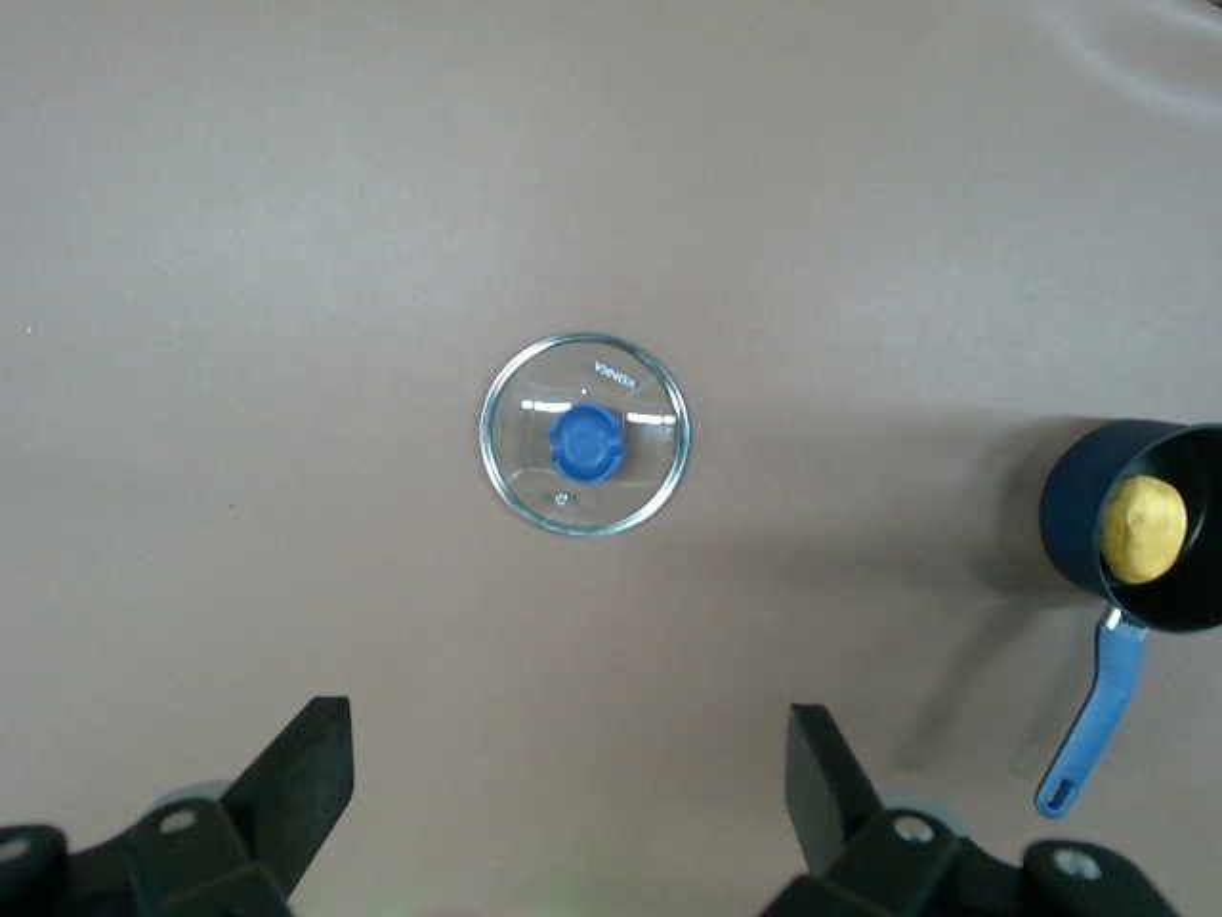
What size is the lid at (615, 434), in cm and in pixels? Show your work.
Physical size ≈ 17.2 cm
Edge pixels: (482, 434), (688, 434)
Size in pixels = 688 - 482 = 206 px
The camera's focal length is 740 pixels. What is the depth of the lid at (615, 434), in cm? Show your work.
Distance = focal length × physical size / size in pixels = 740 × 17.2 / 206 = 61.8 cm
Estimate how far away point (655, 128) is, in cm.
58.6
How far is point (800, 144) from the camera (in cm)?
59.3
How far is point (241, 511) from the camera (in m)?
0.62
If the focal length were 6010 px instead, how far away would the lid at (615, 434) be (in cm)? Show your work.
Distance = focal length × physical size / size in pixels = 6010 × 17.2 / 206 = 501.8 cm
